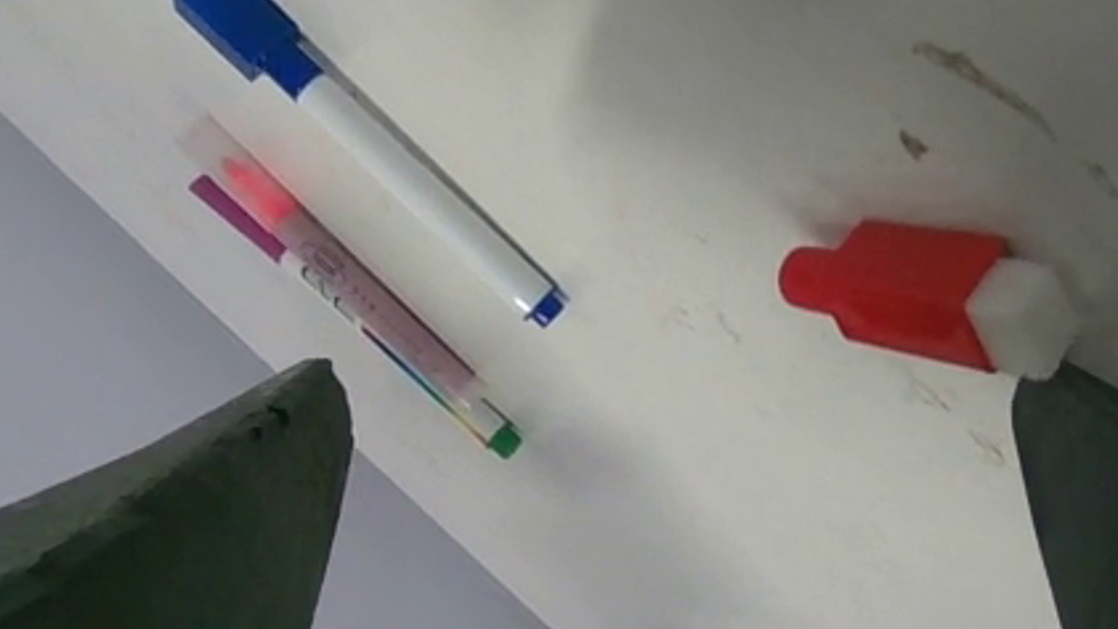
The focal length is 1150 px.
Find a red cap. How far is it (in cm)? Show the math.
Pixel: (898, 274)
Opposite edges: (882, 347), (899, 224)
Size in pixels = sqrt((899 - 882)**2 + (347 - 224)**2) = 124 px
Real size ~ 1.6 cm
Distance = focal length * real size / size in pixels = 1150 * 1.6 / 124 = 14.8 cm
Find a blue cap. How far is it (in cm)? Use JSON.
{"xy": [224, 6], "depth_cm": 23.7}
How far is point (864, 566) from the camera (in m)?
0.24
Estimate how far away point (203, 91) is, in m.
0.33
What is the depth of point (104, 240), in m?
0.75
